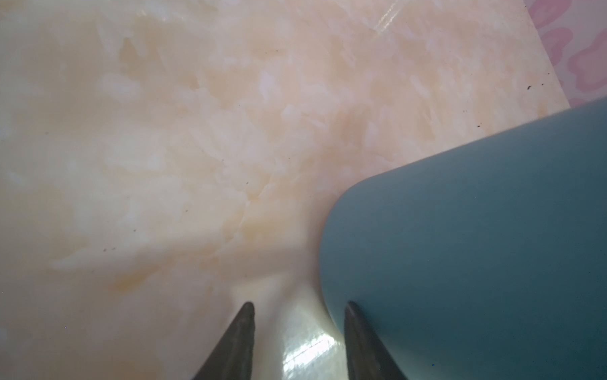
From the viewpoint of this photo, the point at (173, 59) is 121mm away.
The point at (76, 205) lies at roughly 91mm from the camera.
The camera sees the point at (99, 1) at a depth of 111mm.
In the comparison between the point at (78, 287) and the point at (201, 43), the closer to the camera is the point at (78, 287).
